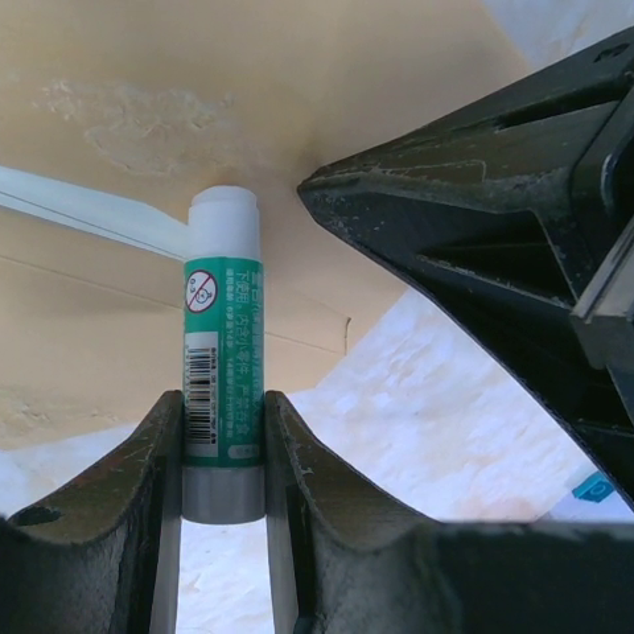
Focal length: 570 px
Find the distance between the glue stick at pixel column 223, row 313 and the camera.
12.9 cm

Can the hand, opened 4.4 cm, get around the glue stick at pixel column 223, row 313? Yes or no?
yes

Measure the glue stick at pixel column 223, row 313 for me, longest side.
7.7 cm

